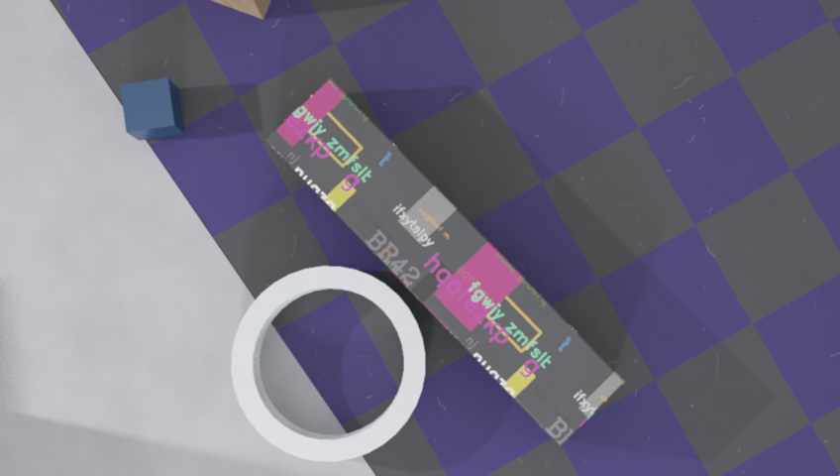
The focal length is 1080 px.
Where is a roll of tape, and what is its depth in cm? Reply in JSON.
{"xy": [262, 403], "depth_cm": 53.6}
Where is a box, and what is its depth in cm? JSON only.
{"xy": [445, 262], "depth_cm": 52.8}
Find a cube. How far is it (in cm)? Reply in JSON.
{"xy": [152, 109], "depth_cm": 54.7}
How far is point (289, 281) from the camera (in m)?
0.541
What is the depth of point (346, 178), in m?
0.531
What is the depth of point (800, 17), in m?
0.576
